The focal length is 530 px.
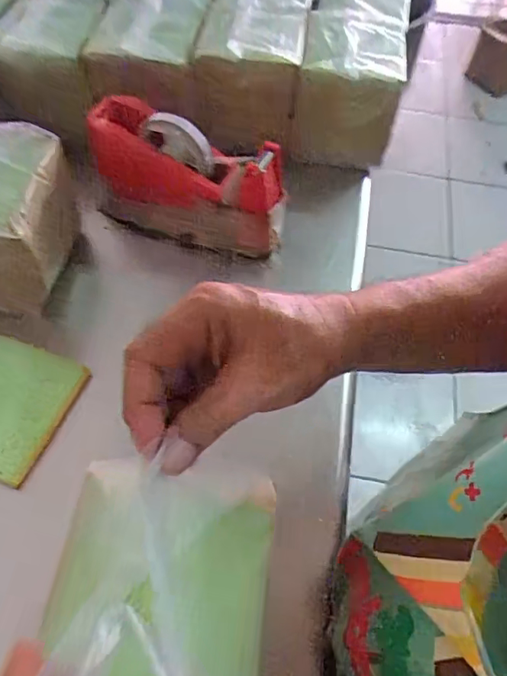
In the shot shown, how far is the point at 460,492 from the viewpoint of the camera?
252 millimetres

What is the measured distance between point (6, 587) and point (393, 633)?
0.430m

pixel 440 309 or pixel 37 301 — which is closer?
pixel 440 309

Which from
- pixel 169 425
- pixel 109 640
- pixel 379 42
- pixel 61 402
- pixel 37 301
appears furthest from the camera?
pixel 379 42

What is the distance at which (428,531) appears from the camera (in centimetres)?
26.3

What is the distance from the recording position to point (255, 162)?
1.603ft

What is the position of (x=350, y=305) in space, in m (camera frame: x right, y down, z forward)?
(0.052, -0.018, 0.289)

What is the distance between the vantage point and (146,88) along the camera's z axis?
23.86 inches

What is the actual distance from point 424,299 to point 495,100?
2376mm

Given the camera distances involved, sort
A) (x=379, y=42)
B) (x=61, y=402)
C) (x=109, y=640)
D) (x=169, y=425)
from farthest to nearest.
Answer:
(x=379, y=42)
(x=61, y=402)
(x=169, y=425)
(x=109, y=640)

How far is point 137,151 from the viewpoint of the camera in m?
0.527

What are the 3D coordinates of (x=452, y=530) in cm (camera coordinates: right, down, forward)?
(9.4, 9.1, 25.1)

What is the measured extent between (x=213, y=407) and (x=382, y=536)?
116 millimetres

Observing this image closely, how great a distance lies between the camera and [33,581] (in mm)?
554

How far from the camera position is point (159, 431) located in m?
0.257

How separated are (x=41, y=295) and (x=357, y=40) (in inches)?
17.22

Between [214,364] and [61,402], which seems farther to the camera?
[61,402]

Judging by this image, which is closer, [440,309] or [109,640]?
[109,640]

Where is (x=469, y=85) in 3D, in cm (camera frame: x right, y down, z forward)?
(89.9, -105.5, 222.6)

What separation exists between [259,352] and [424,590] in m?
0.139

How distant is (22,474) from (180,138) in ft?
1.083

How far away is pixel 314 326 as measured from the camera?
27.1 cm

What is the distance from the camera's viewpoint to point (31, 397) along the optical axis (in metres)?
0.461
